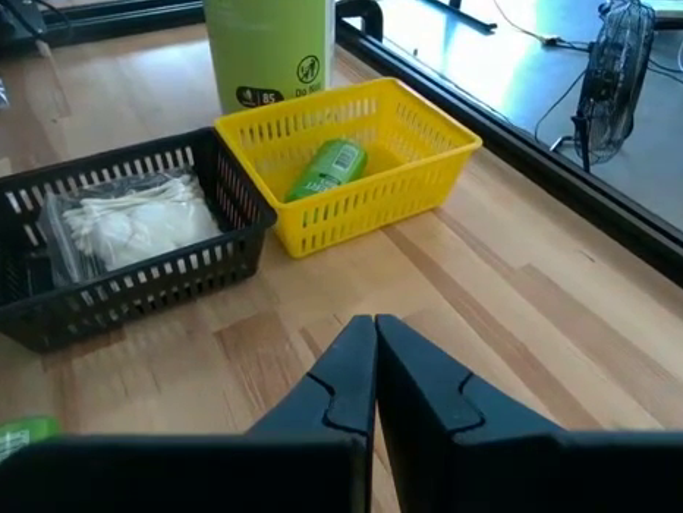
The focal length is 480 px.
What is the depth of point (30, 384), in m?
0.246
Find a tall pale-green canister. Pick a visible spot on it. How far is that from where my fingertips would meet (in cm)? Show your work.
Where the fingertips would meet: at (381, 332), depth ≈ 10.9 cm
Tall pale-green canister: at (271, 21), depth ≈ 35.3 cm
Forward = object depth - fingertip depth = 35.3 - 10.9 = 24.4 cm
Right of the fingertips ≈ -5.7 cm
Down from the fingertips ≈ -18.9 cm
Straight-line distance = sqrt(forward^2 + right^2 + down^2) = sqrt(24.4^2 + (-5.7)^2 + (-18.9)^2) = 31.4 cm
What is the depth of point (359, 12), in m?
0.590
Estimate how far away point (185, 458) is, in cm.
3.5
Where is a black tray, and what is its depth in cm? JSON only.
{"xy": [50, 317], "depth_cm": 23.2}
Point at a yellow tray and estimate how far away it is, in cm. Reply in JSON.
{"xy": [418, 145], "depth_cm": 36.7}
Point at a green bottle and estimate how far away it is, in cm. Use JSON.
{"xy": [336, 167], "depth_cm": 34.4}
